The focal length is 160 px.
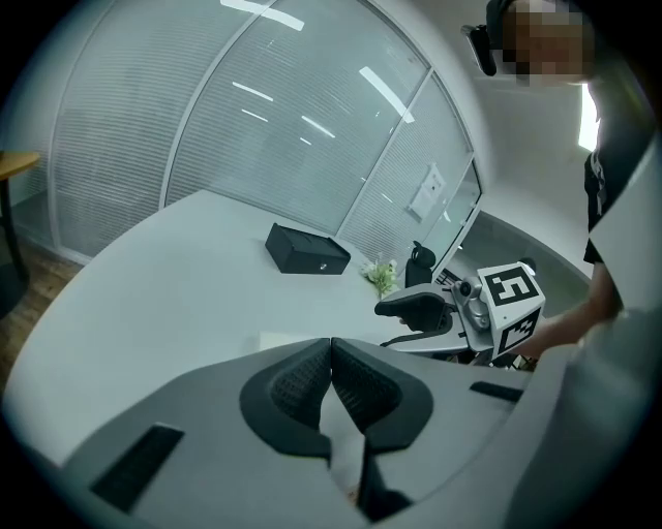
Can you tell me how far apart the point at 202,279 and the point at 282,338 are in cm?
18.8

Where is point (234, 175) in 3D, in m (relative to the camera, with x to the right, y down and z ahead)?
(-0.532, -0.479, 0.694)

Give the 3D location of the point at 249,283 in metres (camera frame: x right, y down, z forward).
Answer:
(-0.173, 0.041, 0.301)

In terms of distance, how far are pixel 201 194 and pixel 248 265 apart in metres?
0.599

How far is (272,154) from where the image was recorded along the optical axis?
28.39 inches

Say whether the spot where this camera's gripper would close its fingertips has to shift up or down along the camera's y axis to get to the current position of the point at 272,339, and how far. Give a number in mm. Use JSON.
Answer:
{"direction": "down", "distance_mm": 61}

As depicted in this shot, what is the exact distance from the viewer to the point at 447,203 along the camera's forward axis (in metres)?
1.541

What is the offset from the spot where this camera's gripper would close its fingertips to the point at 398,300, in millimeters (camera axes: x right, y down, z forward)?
(86, -1, 101)

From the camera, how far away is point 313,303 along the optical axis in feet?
1.159

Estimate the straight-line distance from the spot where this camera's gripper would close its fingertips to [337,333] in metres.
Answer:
0.213

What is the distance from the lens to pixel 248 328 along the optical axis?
0.216 meters

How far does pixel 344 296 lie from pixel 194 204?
0.670 m

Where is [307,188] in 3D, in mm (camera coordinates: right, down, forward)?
(-157, -467, 906)

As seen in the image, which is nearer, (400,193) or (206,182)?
(206,182)

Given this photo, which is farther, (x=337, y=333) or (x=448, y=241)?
(x=448, y=241)

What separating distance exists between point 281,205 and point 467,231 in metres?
2.763

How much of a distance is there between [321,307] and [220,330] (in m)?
0.212

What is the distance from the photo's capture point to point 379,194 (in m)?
1.133

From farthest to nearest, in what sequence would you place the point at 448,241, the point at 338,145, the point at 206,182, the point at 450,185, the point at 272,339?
the point at 448,241 > the point at 450,185 > the point at 338,145 > the point at 206,182 > the point at 272,339

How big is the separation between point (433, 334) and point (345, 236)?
1.107 meters

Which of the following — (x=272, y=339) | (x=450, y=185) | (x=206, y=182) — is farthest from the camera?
(x=450, y=185)

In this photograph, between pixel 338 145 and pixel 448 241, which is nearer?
pixel 338 145

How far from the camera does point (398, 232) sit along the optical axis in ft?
4.764

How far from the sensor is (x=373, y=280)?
25.43 inches

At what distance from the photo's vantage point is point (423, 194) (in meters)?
1.316

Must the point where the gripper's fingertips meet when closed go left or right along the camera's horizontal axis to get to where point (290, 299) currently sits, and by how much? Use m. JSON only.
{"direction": "left", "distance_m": 0.100}

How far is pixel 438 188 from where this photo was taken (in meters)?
1.356
